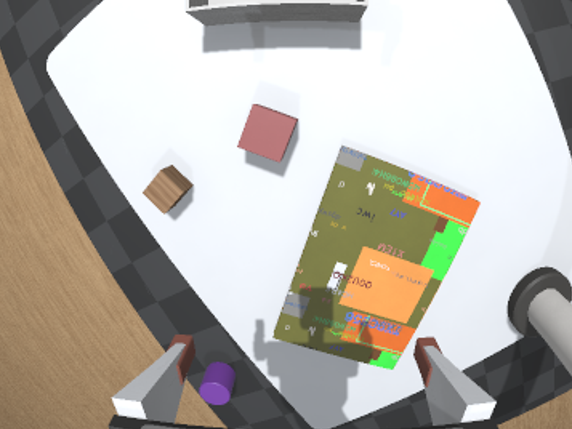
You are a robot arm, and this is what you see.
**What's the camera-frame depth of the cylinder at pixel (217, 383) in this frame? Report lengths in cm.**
38.4 centimeters

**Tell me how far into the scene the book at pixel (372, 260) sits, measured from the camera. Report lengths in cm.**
35.6 centimeters

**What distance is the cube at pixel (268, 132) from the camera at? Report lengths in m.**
0.302 meters

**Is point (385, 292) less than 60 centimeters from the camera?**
Yep

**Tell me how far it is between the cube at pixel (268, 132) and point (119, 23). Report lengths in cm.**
20.2 centimeters

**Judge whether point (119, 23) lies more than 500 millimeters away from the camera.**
Nope

